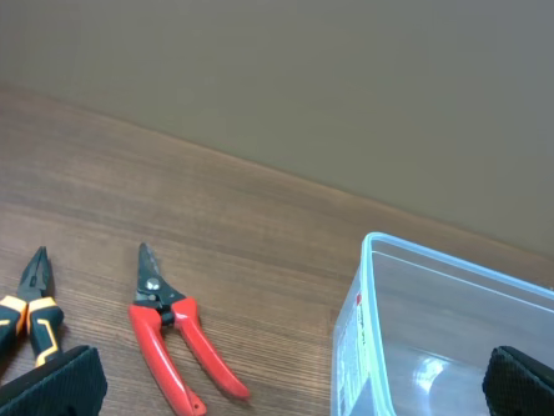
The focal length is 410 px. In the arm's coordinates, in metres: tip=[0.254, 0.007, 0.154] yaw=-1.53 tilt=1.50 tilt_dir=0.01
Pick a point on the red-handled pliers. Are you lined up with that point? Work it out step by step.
Red-handled pliers: at (162, 307)
Spot straight below the gripper: below the image
Error right in the image ~ -0.053 m
Error up in the image ~ 0.166 m
Image right, in the arm's axes = (cos(yaw), sin(yaw)) = (cos(-1.53), sin(-1.53)) = (0.041, -0.999)
Image up, in the arm's axes = (-sin(yaw), cos(yaw)) = (0.999, 0.041)
Move = error right * image right + error up * image up = -0.053 * (0.041, -0.999) + 0.166 * (0.999, 0.041) = (0.164, 0.060) m
New position = tip + move = (0.254, 0.007) + (0.164, 0.060) = (0.418, 0.067) m
Length of the move = sqrt(0.164**2 + 0.060**2) = 0.175 m
Lined up (within 0.02 m)? 0.175 >= 0.02, so no
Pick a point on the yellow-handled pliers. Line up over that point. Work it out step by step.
Yellow-handled pliers: at (29, 309)
Spot straight below the gripper: below the image
Error right in the image ~ -0.131 m
Error up in the image ~ 0.130 m
Image right, in the arm's axes = (cos(yaw), sin(yaw)) = (cos(-1.53), sin(-1.53)) = (0.041, -0.999)
Image up, in the arm's axes = (-sin(yaw), cos(yaw)) = (0.999, 0.041)
Move = error right * image right + error up * image up = -0.131 * (0.041, -0.999) + 0.130 * (0.999, 0.041) = (0.124, 0.136) m
New position = tip + move = (0.254, 0.007) + (0.124, 0.136) = (0.378, 0.143) m
Length of the move = sqrt(0.124**2 + 0.136**2) = 0.184 m
Lined up before moving (within 0.02 m)? 0.184 >= 0.02, so no
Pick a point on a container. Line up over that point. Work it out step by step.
Container: at (434, 309)
Spot straight below the gripper: below the image
Error right in the image ~ 0.165 m
Error up in the image ~ 0.197 m
Image right, in the arm's axes = (cos(yaw), sin(yaw)) = (cos(-1.53), sin(-1.53)) = (0.041, -0.999)
Image up, in the arm's axes = (-sin(yaw), cos(yaw)) = (0.999, 0.041)
Move = error right * image right + error up * image up = 0.165 * (0.041, -0.999) + 0.197 * (0.999, 0.041) = (0.204, -0.157) m
New position = tip + move = (0.254, 0.007) + (0.204, -0.157) = (0.458, -0.150) m
Length of the move = sqrt(0.204**2 + (-0.157)**2) = 0.257 m
Lined up before moving (within 0.02 m)? 0.257 >= 0.02, so no
